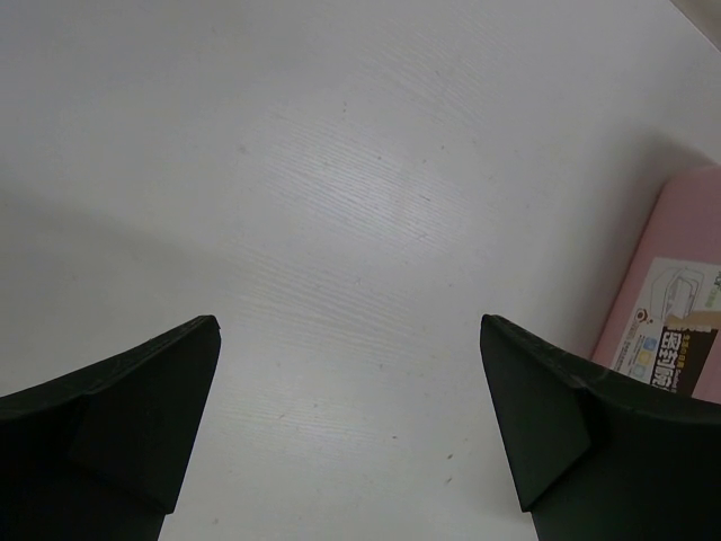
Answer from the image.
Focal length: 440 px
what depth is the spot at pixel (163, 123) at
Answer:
28.1 centimeters
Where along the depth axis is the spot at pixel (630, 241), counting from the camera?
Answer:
46.4 centimeters
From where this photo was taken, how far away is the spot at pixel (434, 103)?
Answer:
35.1 centimeters
